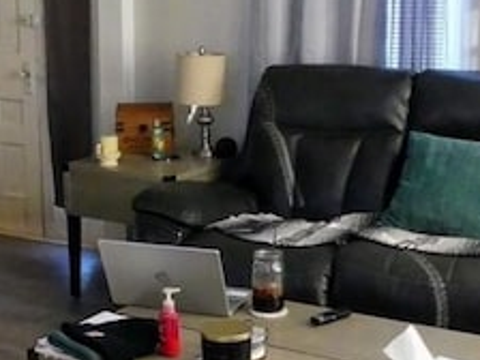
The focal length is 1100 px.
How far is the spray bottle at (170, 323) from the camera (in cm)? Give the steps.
Edges: (170, 287), (171, 359)
Real size ≈ 17.5 cm
Apparent size = √((171 − 170)² + (359 − 287)²) = 72 px
Depth = focal length × real size / apparent size = 1100 × 17.5 / 72 = 267.4 cm
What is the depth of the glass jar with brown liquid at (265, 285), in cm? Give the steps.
Edges: (267, 247), (268, 315)
Real size ≈ 18.2 cm
Apparent size = √((268 − 267)² + (315 − 247)²) = 68 px
Depth = focal length × real size / apparent size = 1100 × 18.2 / 68 = 294.4 cm
